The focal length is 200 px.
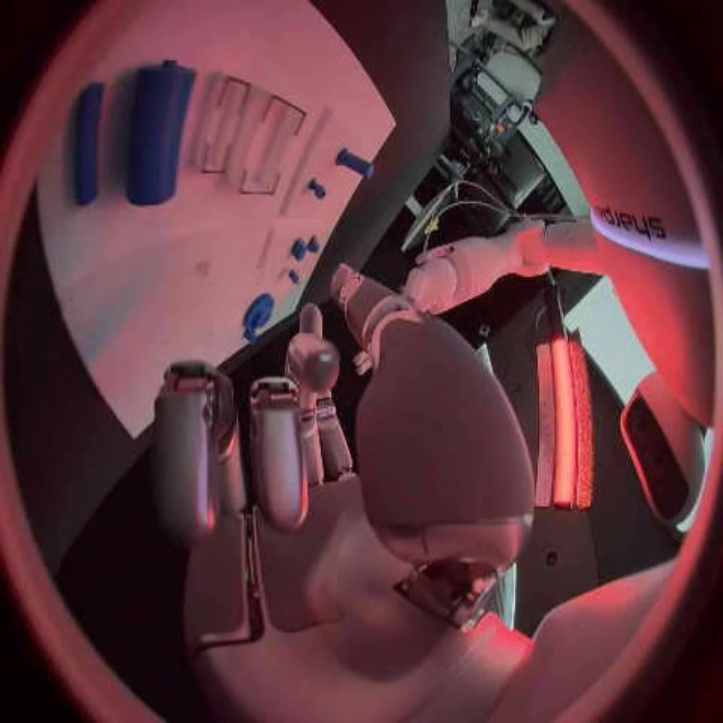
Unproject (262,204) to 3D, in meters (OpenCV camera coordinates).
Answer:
(-0.096, -0.129, 0.171)

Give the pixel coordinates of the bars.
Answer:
(149, 134)

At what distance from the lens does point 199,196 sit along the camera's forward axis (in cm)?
10.7

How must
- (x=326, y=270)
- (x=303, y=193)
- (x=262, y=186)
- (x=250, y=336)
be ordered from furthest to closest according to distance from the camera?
(x=326, y=270) → (x=250, y=336) → (x=303, y=193) → (x=262, y=186)

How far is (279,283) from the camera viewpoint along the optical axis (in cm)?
32.0

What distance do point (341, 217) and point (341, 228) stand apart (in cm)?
3.5

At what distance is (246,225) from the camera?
0.565ft

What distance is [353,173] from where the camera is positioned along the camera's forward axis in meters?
0.261

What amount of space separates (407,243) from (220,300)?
1.764 metres

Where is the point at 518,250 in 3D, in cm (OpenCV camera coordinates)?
(38.6, -21.0, 36.1)

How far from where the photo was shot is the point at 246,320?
289 millimetres

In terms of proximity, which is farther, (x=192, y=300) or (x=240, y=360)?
(x=240, y=360)

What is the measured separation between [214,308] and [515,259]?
23.32 inches

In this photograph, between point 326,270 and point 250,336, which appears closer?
point 250,336

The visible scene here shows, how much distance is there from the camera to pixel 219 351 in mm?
283

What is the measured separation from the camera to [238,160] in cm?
10.5

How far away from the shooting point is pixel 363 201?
0.367m

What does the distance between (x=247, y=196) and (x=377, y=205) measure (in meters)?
0.381
